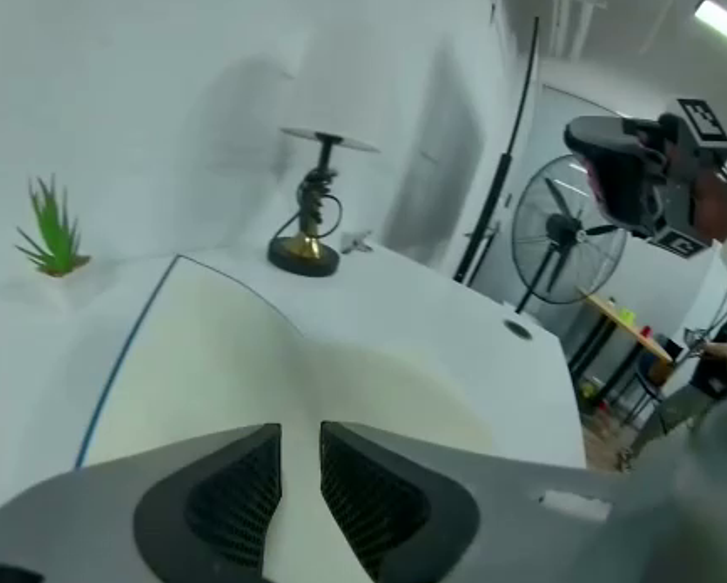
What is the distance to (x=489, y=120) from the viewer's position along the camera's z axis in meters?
1.729

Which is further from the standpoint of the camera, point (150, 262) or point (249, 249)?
point (249, 249)

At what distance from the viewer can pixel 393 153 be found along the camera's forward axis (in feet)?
2.518

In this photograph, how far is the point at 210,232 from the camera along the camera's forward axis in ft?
1.181

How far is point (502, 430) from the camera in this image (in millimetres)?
242

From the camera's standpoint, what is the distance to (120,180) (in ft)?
0.681

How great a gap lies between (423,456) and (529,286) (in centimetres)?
166.4

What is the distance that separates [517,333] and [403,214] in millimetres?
704

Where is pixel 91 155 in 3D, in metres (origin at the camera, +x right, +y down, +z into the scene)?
(-0.300, -0.164, 0.164)

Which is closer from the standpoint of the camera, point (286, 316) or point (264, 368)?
point (264, 368)

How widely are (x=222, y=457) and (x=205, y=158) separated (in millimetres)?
390

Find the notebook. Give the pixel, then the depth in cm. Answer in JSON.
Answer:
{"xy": [222, 358], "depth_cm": 20.0}

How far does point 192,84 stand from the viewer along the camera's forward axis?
0.231 metres

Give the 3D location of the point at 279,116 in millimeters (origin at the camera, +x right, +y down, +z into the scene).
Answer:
(-132, -308, 373)

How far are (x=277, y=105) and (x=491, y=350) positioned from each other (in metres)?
0.530

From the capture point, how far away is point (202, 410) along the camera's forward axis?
151mm

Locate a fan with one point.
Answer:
(571,234)

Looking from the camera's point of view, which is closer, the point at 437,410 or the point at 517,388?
the point at 437,410

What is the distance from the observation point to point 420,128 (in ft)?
2.791
